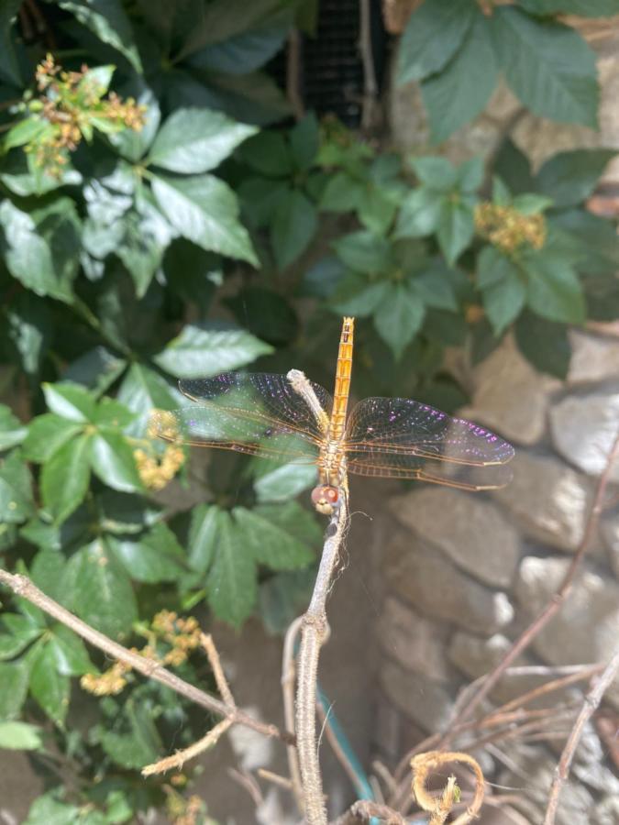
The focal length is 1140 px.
Prompt: Could you estimate how far the green leaf located at (462, 82) is from the camera?
Response: approx. 67.1 cm

Prompt: How much distance separates the camera from the gray rock located at (444, 588)?
Response: approx. 85.2 cm

Prompt: What's the distance to point (8, 184) from the camera position?
Response: approx. 56.2 cm

Prompt: Could you estimate how far point (222, 603) is from the camera?
Response: approx. 62.4 cm

Prompt: Less than 200 cm between the lens and point (226, 88)? (yes/no)
Response: yes

Prompt: From where this photo was taken, how far away is point (89, 564)?
Response: approx. 59.3 cm

